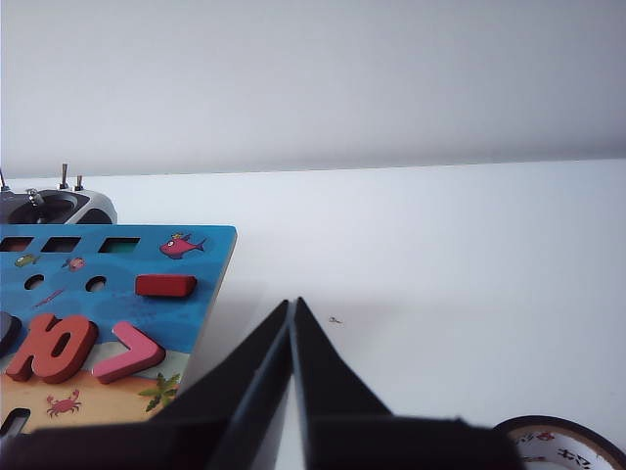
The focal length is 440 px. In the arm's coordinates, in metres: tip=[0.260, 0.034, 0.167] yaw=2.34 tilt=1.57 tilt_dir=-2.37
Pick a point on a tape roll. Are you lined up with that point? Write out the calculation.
Tape roll: at (558, 442)
Going straight down, the gripper lands: below the image
Gap right in the image ≈ 0.105 m
Gap up in the image ≈ 0.022 m
Image right, in the arm's axes = (cos(yaw), sin(yaw)) = (cos(2.34), sin(2.34)) = (-0.696, 0.718)
Image up, in the arm's axes = (-sin(yaw), cos(yaw)) = (-0.718, -0.696)
Move = gap right × image right + gap up × image up = 0.105 × (-0.696, 0.718) + 0.022 × (-0.718, -0.696) = (-0.089, 0.060) m
New position = tip + move = (0.260, 0.034) + (-0.089, 0.060) = (0.171, 0.094) m
Distance to move = √((-0.089)² + 0.060²) = 0.107 m
Lined up (within 0.02 m)? 0.107 ≥ 0.02, so no
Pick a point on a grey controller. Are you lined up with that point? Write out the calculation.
Grey controller: at (54, 208)
Going straight down, the gripper lands: below the image
Gap right in the image ≈ -0.223 m
Gap up in the image ≈ 0.249 m
Image right, in the arm's axes = (cos(yaw), sin(yaw)) = (cos(2.34), sin(2.34)) = (-0.696, 0.718)
Image up, in the arm's axes = (-sin(yaw), cos(yaw)) = (-0.718, -0.696)
Move = gap right × image right + gap up × image up = -0.223 × (-0.696, 0.718) + 0.249 × (-0.718, -0.696) = (-0.024, -0.333) m
New position = tip + move = (0.260, 0.034) + (-0.024, -0.333) = (0.236, -0.299) m
Distance to move = √((-0.024)² + (-0.333)²) = 0.334 m
Lined up (within 0.02 m)? 0.334 ≥ 0.02, so no
